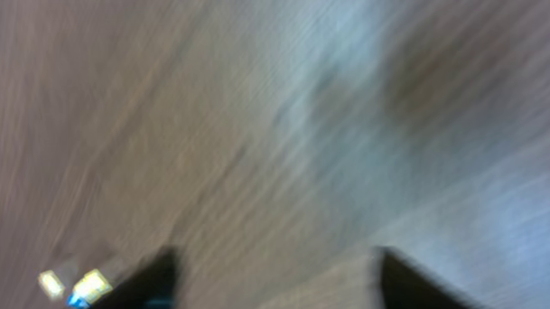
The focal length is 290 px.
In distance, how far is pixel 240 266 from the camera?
277mm

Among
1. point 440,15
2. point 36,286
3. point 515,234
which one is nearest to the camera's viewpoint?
point 440,15

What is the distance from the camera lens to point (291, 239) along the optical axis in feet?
0.81

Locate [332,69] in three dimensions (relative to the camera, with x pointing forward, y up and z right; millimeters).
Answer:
(187, 55, 37)

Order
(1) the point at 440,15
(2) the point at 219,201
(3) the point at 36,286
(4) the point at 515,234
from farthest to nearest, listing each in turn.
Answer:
(3) the point at 36,286, (2) the point at 219,201, (4) the point at 515,234, (1) the point at 440,15

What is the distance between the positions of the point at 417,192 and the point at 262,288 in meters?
0.17

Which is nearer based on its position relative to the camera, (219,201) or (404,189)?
(404,189)

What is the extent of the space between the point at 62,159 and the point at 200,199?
0.17 meters

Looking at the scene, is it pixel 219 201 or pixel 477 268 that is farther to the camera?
pixel 219 201

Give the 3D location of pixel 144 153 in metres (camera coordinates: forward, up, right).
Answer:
(0.267, 0.001, -0.118)

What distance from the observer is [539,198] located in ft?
0.57

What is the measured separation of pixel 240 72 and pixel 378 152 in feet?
0.36

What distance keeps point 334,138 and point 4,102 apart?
1.136 feet

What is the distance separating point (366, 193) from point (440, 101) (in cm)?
7.7

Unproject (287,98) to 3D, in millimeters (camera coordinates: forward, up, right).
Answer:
(204, 39, 9)

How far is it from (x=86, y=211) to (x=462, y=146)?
14.41 inches

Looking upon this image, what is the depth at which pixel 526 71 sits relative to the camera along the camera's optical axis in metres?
0.15

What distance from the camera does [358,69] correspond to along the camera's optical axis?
0.598ft

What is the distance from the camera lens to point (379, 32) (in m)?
0.17

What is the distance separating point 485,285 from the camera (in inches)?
8.02

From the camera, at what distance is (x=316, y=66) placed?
0.19 m

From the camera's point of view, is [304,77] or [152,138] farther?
[152,138]

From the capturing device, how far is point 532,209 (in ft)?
0.58
